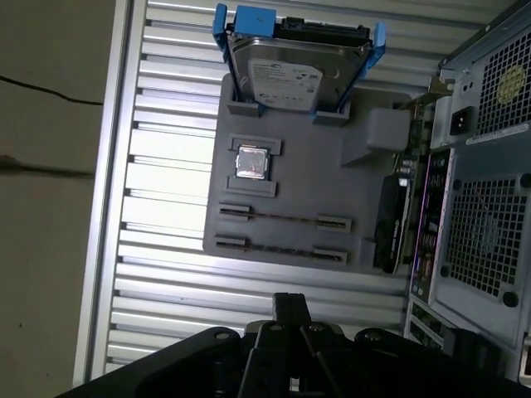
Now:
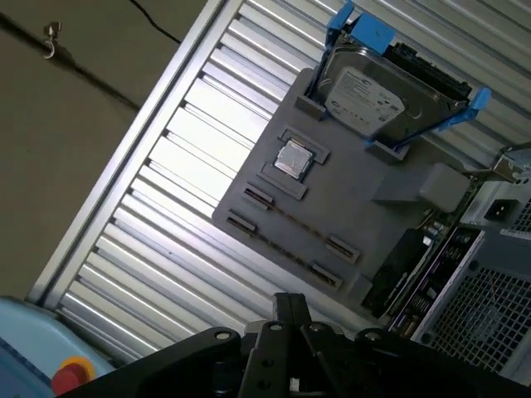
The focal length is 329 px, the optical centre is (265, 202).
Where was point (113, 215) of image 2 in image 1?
[115, 288]
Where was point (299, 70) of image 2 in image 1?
[220, 79]
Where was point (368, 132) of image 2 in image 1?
[307, 106]
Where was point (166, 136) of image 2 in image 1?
[129, 194]
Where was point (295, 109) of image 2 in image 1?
[233, 116]
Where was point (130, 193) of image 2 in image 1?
[121, 261]
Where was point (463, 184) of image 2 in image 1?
[404, 118]
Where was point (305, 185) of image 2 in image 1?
[274, 181]
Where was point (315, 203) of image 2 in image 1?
[291, 193]
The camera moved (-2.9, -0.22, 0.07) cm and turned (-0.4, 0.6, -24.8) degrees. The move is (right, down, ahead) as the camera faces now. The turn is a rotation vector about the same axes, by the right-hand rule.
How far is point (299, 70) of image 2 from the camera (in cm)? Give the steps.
Match in image 1: (220, 79)
Lens distortion: small
With the camera's turn undone = (220, 79) rotated by (0.4, -0.6, 24.8) degrees = (273, 68)
Parallax in x = 273 - 299 = -26 px
Pixels from centre = 273 - 265 = 8 px
Depth = (focal length * move right - pixels from centre * move ahead) / parallax = (329 * (-2.9) - 8 * 0.07) / (-26) = (-954.1 - 0.56) / (-26) = -954.66 / (-26) = 36.7 cm
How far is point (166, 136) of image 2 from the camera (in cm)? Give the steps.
Match in image 1: (129, 194)
Lens distortion: small
With the camera's turn undone = (129, 194) rotated by (0.4, -0.6, 24.8) degrees = (141, 134)
Parallax in x = 141 - 166 = -25 px
Pixels from centre = 141 - 265 = -124 px
Depth = (focal length * move right - pixels from centre * move ahead) / parallax = (329 * (-2.9) - (-124) * 0.07) / (-25) = (-954.1 - (-8.68)) / (-25) = -945.42 / (-25) = 37.8 cm
